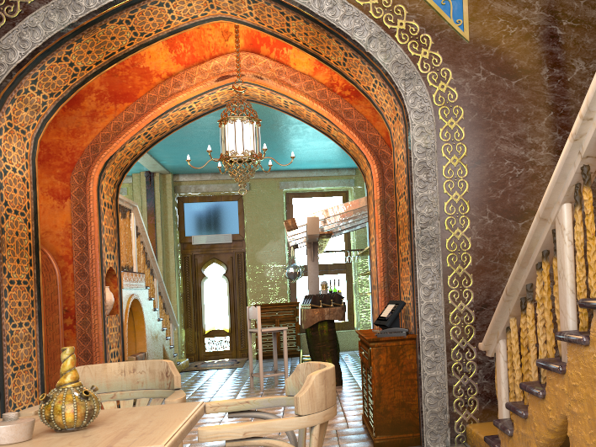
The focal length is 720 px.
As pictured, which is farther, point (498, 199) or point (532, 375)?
point (498, 199)

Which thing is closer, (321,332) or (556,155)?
(556,155)

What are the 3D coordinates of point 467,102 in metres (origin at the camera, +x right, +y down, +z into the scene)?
(1.57, -1.14, 6.68)

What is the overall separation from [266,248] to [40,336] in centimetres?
1018

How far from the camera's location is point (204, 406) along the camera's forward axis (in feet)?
11.5

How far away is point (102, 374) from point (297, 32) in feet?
14.2

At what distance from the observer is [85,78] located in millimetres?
7743

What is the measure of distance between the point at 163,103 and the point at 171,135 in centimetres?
375

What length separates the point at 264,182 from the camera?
58.1ft

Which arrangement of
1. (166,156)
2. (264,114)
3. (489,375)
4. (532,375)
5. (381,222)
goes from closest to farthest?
(532,375) → (489,375) → (381,222) → (264,114) → (166,156)

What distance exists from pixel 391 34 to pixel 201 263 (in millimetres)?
11782

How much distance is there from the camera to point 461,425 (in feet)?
21.0

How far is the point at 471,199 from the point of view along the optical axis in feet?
21.6

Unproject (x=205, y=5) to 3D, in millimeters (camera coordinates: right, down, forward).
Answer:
(-897, -2114, 7467)

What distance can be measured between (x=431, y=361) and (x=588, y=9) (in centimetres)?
370

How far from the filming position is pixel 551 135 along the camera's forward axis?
21.8 feet

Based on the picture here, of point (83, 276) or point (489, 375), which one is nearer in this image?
point (489, 375)

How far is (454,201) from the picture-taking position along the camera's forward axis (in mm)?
6596

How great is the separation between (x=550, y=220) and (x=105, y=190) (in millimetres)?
7390

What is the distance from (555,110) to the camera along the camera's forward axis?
667 cm

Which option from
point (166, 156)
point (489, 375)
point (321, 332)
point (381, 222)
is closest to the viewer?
point (489, 375)

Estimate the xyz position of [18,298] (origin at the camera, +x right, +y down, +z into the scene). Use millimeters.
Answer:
(-2493, 705, 7084)

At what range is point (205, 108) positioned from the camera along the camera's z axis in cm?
1076
